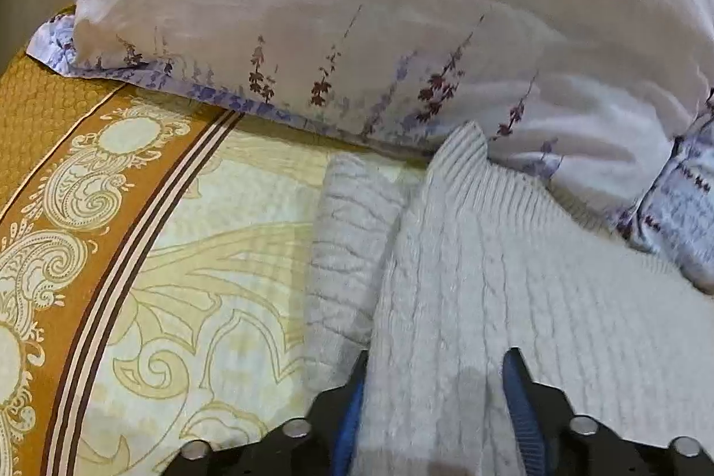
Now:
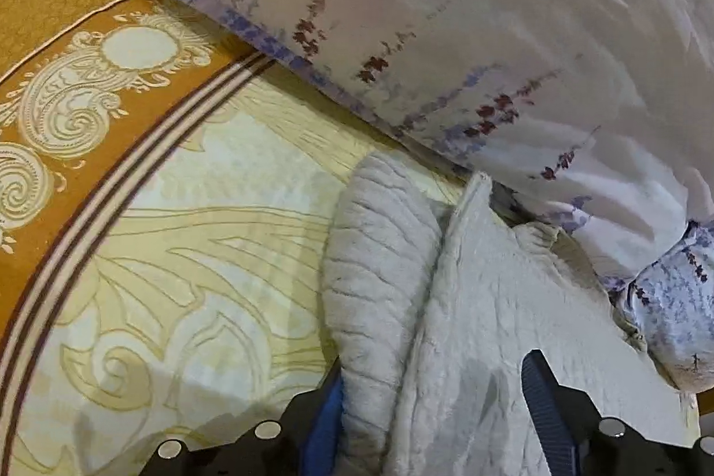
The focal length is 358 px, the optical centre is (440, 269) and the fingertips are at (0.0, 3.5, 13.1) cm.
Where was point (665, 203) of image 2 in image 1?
[630, 123]
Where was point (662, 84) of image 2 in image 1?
[566, 11]
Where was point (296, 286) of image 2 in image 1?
[294, 277]
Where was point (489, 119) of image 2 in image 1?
[432, 100]
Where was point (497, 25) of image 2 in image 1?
[400, 20]
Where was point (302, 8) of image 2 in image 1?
[248, 64]
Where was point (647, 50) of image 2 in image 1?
out of view
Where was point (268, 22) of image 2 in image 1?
[227, 84]
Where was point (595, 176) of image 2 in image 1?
[551, 118]
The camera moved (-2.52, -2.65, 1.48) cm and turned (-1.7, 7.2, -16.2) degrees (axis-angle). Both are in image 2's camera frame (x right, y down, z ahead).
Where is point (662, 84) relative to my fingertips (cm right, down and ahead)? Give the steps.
Same point in image 1: (566, 11)
Lens distortion: too large to triangulate
Estimated depth ≈ 13.9 cm
Right of the camera ≈ 11.3 cm
Down from the camera ≈ -9.4 cm
From the fingertips = (right, down, depth) - fingertips = (11.3, -9.4, 13.9) - (0.0, 3.5, 13.1) = (11.3, -12.9, 0.8) cm
Would the fingertips close on that exact spot? no
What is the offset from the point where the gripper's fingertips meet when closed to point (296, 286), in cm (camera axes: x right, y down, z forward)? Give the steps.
Same point in image 1: (294, 277)
Lens distortion: small
With the camera's turn undone = (294, 277) rotated by (1.7, -7.2, 16.2) degrees = (244, 216)
Parallax in y = 216 - 286 = -70 px
Pixels from centre = 216 - 269 = -53 px
Depth = (focal length × move down - pixels from centre × move ahead) / parallax = (358 × (-2.65) - (-53) × 1.48) / (-70) = (-948.7 - (-78.44)) / (-70) = -870.26 / (-70) = 12.4 cm
Right of the camera ≈ -5.3 cm
Down from the camera ≈ 0.6 cm
From the fingertips = (right, down, depth) - fingertips = (-5.3, 0.6, 12.4) - (0.0, 3.5, 13.1) = (-5.3, -2.9, -0.7) cm
Would the fingertips close on that exact spot? no
